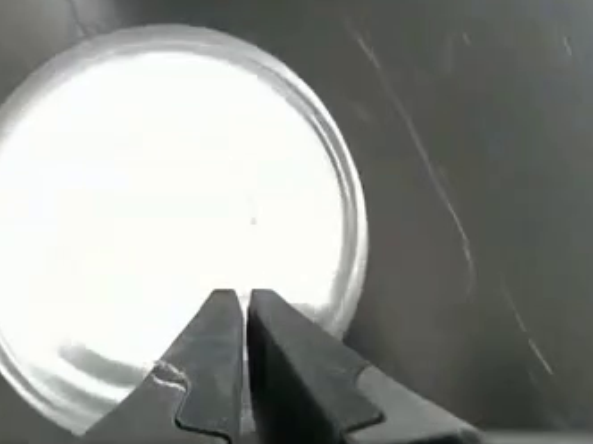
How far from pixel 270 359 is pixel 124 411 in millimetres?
26

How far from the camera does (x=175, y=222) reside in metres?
0.14

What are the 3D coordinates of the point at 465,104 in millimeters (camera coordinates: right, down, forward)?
(41, -29, 154)

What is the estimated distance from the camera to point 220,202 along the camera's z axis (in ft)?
0.47

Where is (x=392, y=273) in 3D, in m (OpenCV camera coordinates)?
(0.022, 0.012, 0.146)

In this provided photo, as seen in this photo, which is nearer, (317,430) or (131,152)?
(317,430)

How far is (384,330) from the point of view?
0.472 feet

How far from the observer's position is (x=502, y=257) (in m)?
0.15

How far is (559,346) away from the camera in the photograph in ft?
0.47

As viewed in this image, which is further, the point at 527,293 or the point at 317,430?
the point at 527,293

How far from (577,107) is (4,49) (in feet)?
0.51

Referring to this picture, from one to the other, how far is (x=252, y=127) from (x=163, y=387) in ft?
0.30

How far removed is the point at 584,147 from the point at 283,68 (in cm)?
7.5

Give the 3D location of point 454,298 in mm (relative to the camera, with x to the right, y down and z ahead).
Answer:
(36, 18, 145)

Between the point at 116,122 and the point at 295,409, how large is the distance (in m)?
0.10

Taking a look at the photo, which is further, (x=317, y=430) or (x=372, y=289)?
(x=372, y=289)

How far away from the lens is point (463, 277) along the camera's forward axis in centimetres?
14.6

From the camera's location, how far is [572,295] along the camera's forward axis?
145mm

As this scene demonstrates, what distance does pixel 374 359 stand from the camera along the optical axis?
0.468ft

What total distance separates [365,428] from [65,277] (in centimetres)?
10.2

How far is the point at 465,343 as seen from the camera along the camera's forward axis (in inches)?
5.63
